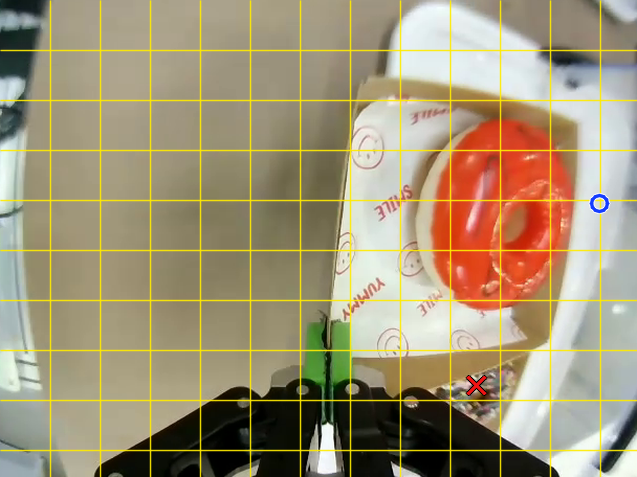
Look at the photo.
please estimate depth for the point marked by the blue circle 33.5 cm
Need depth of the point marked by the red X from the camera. 30.9 cm
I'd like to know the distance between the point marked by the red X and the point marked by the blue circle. 24.0 cm
